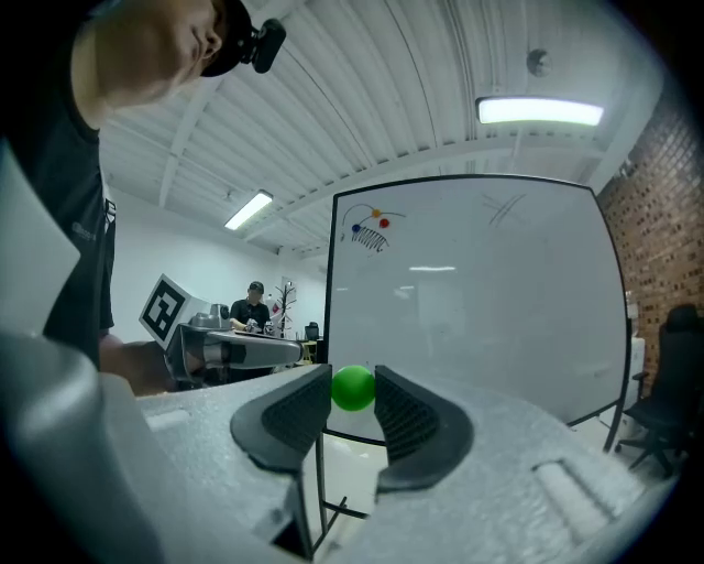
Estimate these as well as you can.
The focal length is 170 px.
| measured distance point column 391, row 389 to the green magnet at column 352, row 389 | 3 cm |
| shallower of the green magnet at column 352, row 389 and point column 366, row 289 | The green magnet at column 352, row 389 |
| extra camera distance point column 261, row 236 compared to point column 282, row 182 | 139 cm |
| point column 279, row 305 depth | 318 cm |
| d(point column 279, row 305, point column 360, row 389) | 345 cm |
| viewer distance to point column 391, row 389 | 8 cm |
| viewer distance to point column 360, row 389 | 10 cm |
